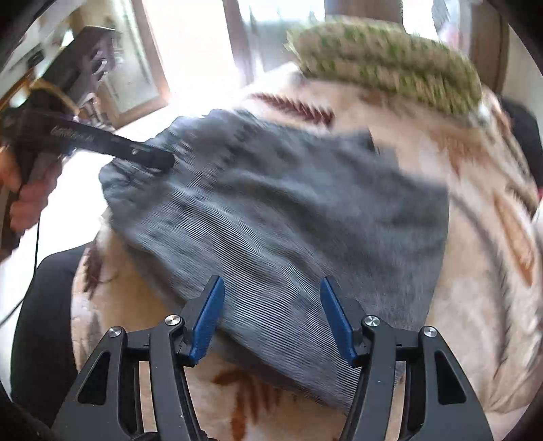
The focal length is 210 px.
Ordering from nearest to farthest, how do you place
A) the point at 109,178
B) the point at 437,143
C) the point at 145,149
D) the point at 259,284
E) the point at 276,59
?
the point at 259,284
the point at 145,149
the point at 109,178
the point at 437,143
the point at 276,59

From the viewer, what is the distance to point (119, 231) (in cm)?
15.3

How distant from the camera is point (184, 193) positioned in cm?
17.1

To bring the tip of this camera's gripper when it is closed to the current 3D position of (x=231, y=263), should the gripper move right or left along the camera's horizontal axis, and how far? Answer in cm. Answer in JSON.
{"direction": "left", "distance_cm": 2.7}

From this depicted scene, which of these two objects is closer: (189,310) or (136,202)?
(189,310)

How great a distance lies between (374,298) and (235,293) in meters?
0.093

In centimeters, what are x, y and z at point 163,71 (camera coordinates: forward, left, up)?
(132.8, 97.6, 141.3)

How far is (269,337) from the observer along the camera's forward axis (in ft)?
0.354

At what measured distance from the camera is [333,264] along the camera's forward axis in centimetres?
13.8

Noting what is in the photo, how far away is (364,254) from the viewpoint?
0.137m

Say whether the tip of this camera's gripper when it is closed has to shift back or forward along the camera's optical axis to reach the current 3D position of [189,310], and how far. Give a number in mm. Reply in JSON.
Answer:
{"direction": "back", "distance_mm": 45}

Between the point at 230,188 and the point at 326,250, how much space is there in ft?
0.308

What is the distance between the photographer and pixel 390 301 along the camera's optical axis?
0.120 metres

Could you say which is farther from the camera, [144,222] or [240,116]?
[240,116]

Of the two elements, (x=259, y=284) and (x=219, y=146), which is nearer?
(x=259, y=284)

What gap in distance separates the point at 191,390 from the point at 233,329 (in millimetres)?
81

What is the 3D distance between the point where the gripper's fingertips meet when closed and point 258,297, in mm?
13

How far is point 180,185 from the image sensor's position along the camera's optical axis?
17.7 cm

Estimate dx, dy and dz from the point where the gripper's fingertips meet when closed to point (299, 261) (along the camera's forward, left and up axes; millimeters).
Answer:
(10, -19, 13)

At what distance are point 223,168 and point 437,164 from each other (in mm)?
291

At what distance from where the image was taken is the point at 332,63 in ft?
1.114

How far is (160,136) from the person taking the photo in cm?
23.7

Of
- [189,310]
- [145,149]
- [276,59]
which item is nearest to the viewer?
[189,310]

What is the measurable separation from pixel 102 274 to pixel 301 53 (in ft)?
1.776

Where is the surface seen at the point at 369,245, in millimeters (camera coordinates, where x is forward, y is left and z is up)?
(138, -72, -14)

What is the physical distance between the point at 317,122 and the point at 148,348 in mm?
322

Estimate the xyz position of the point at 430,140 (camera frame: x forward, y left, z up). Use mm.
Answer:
(249, -267, 143)
